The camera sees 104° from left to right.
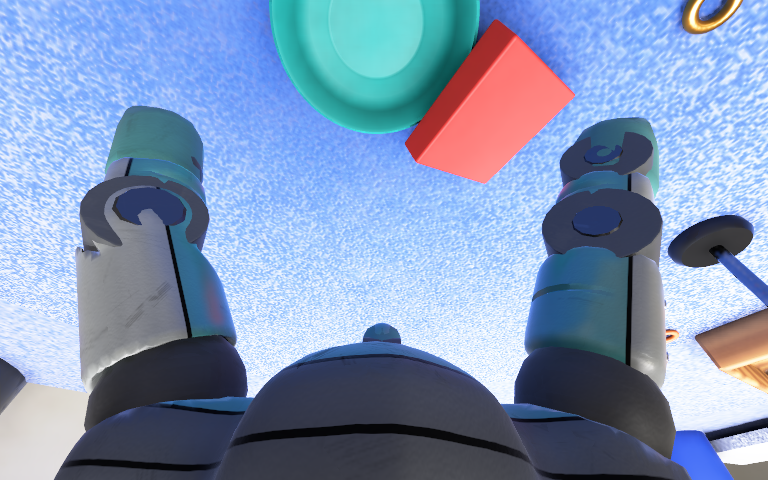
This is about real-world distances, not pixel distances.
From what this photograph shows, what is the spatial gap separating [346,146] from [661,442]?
0.255m

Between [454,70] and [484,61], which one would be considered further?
[454,70]

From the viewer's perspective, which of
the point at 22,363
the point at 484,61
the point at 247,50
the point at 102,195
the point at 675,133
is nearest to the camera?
the point at 102,195

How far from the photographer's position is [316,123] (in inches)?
9.81

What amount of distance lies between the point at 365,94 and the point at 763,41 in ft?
0.895

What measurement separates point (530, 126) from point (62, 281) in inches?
22.89

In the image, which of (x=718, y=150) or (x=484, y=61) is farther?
(x=718, y=150)

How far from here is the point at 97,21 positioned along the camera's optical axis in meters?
0.204

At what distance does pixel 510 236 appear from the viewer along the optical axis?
332 mm

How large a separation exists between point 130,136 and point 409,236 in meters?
0.273

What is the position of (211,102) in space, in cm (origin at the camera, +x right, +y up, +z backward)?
(-13.7, 10.9, -23.9)

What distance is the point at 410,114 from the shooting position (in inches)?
8.42

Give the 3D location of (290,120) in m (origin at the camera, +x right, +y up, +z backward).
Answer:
(-0.077, 0.098, -0.248)

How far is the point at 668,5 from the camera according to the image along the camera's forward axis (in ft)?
0.632

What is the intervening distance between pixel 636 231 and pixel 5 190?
49.5 cm

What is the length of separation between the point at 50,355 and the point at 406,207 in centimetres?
72.6

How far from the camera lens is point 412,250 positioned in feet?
1.147

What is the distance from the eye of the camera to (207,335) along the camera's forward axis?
0.058 metres

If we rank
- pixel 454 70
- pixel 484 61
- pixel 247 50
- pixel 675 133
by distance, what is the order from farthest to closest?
pixel 675 133 > pixel 247 50 > pixel 454 70 > pixel 484 61

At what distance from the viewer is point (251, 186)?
0.961 ft

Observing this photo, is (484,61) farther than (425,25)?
No

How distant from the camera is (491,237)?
0.333 meters

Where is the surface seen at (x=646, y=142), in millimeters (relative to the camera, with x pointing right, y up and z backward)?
(68, 25, -79)
